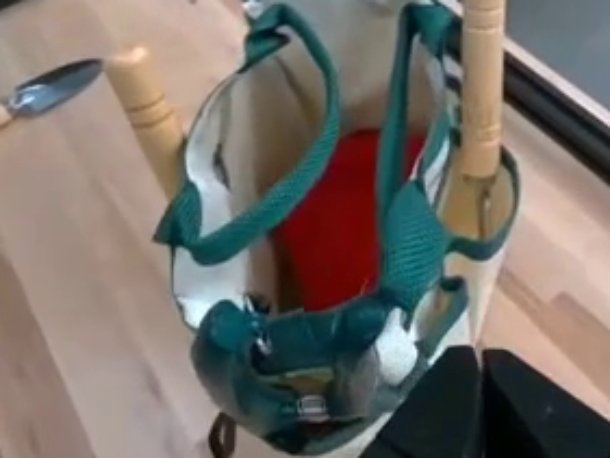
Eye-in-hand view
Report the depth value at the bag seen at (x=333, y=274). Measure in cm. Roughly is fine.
34 cm

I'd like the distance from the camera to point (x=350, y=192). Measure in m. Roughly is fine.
0.36 m

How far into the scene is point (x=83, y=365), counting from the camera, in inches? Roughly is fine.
16 in

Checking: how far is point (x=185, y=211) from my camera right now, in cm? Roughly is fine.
25 cm

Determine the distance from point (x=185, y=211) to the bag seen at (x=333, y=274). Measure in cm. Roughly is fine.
11 cm

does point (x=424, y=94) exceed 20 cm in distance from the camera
Yes

